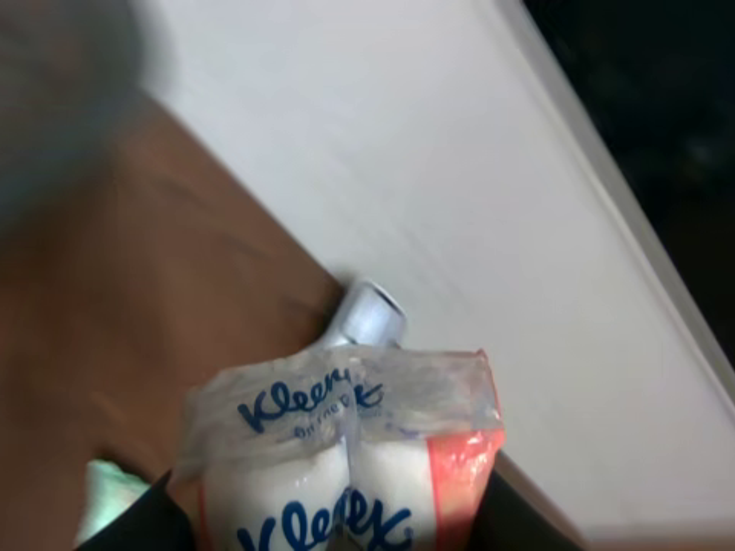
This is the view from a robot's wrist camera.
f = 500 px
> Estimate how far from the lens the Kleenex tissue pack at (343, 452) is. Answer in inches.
Depth: 2.4 inches.
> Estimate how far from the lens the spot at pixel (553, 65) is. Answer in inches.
Depth: 19.8 inches.
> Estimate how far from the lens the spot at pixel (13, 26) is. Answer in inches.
Depth: 18.5 inches.
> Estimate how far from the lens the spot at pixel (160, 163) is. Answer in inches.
Depth: 21.8 inches.
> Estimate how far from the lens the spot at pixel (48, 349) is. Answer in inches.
Depth: 15.5 inches.
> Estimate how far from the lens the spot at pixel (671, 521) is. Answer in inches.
Depth: 38.4 inches.
